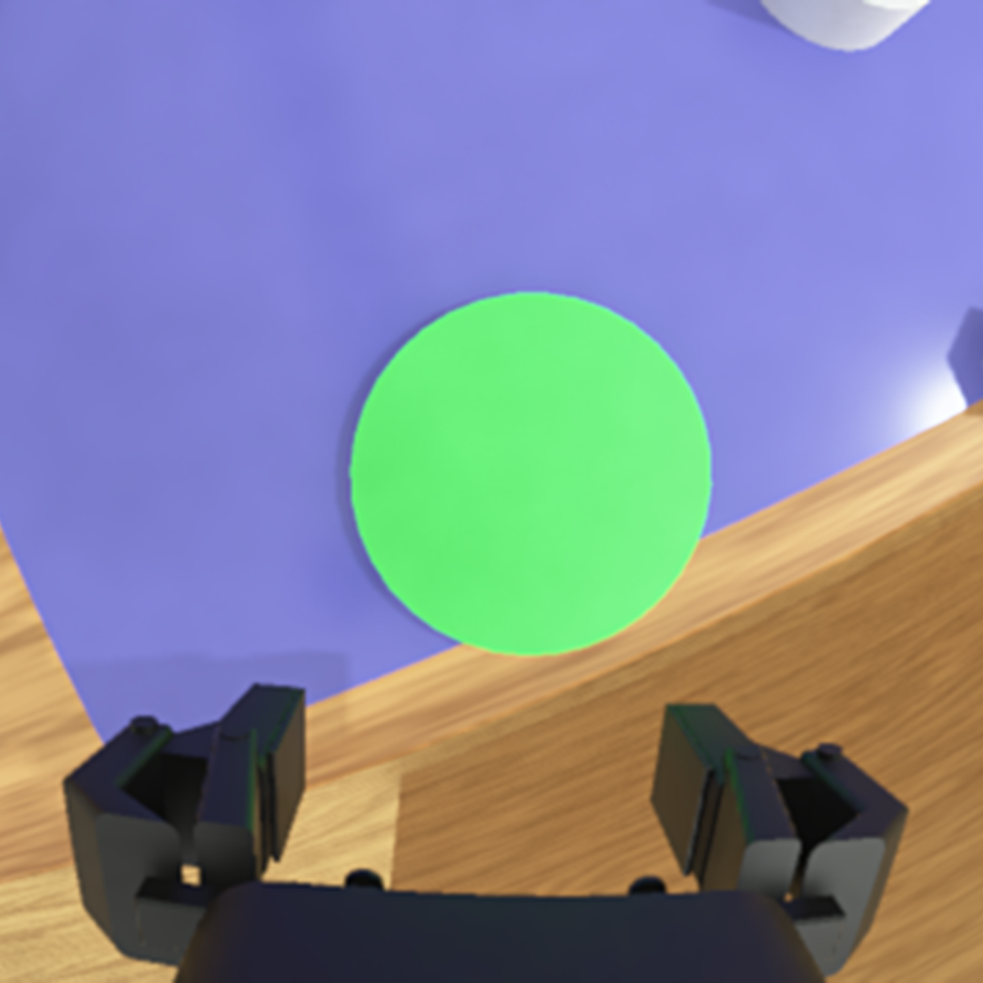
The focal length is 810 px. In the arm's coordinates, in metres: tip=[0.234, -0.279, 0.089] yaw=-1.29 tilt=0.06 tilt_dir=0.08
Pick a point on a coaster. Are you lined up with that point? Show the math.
Coaster: at (531, 473)
Going straight down, the gripper lands at: (470, 652)
Offset right in the picture: about 0.012 m
Offset up in the picture: about 0.050 m
Picture right, in the arm's axes = (cos(yaw), sin(yaw)) = (cos(-1.29), sin(-1.29)) = (0.277, -0.961)
Picture up, in the arm's axes = (-sin(yaw), cos(yaw)) = (0.961, 0.277)
Move = offset right * picture right + offset up * picture up = 0.012 * (0.277, -0.961) + 0.050 * (0.961, 0.277) = (0.051, 0.002) m
New position = tip + move = (0.234, -0.279) + (0.051, 0.002) = (0.285, -0.277) m
Length of the move = sqrt(0.051^2 + 0.002^2) = 0.051 m
Lined up (within 0.02 m)? 0.051 >= 0.02, so no
